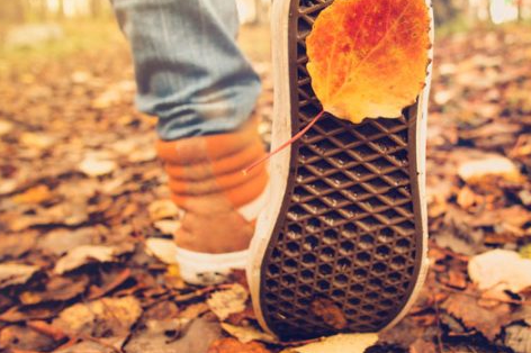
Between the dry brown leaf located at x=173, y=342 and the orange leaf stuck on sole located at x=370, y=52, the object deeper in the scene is the dry brown leaf.
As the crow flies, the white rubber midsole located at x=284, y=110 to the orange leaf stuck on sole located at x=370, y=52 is 0.061 m.
